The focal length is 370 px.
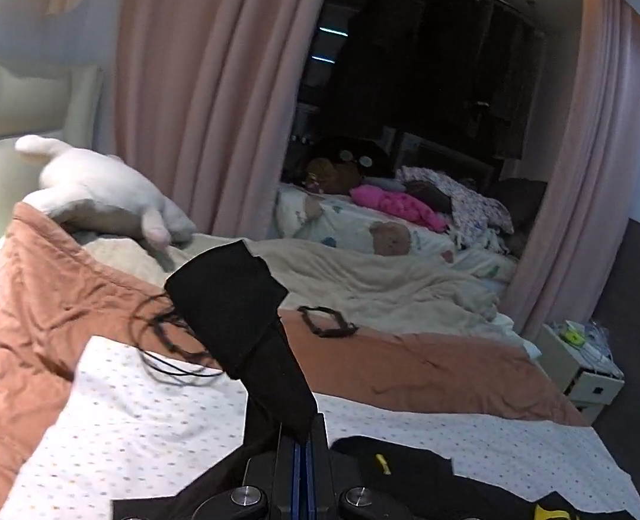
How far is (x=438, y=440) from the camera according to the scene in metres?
0.646

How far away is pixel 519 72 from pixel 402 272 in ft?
4.813

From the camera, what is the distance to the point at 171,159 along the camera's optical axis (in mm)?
1346

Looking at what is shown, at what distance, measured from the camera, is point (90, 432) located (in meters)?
0.452

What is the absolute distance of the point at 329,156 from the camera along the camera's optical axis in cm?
200.9

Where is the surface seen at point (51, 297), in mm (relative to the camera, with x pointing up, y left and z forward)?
(-49, 518, 562)

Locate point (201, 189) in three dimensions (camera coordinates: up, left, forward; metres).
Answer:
(0.297, 0.470, 1.391)

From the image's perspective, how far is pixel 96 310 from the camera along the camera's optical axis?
0.630 metres

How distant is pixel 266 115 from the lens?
1.310 metres

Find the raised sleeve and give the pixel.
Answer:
(237, 308)

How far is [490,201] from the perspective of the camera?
71.59 inches

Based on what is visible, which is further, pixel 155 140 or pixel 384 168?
pixel 384 168

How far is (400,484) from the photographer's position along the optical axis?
0.517 metres

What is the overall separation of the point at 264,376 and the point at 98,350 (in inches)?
24.41

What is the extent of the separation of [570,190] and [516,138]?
504 millimetres

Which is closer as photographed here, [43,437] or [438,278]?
[43,437]

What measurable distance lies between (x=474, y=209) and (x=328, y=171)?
765mm

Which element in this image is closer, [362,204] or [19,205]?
[19,205]
